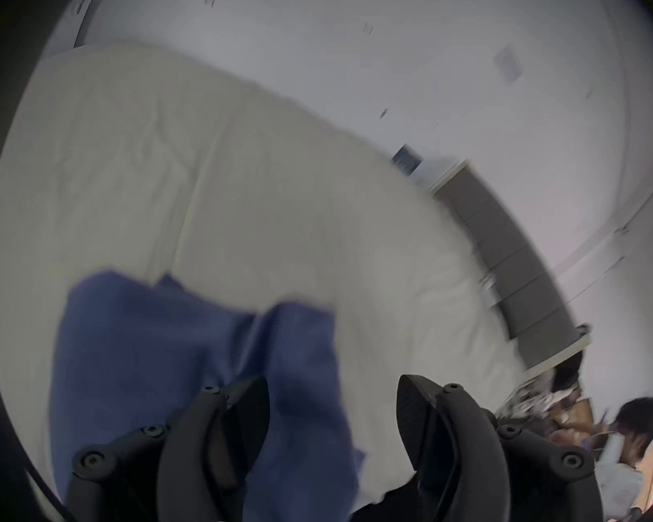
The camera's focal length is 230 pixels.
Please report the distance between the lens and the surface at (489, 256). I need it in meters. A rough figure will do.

About 0.93 meters from the camera.

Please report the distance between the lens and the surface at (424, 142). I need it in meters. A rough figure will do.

About 1.15 meters from the camera.

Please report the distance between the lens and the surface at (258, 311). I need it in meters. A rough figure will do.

About 0.22 meters from the camera.

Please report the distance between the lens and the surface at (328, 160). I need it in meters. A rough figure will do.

About 0.64 meters from the camera.

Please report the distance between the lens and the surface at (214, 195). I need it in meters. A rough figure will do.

About 0.27 meters from the camera.

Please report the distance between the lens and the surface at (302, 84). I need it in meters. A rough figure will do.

About 0.84 meters from the camera.

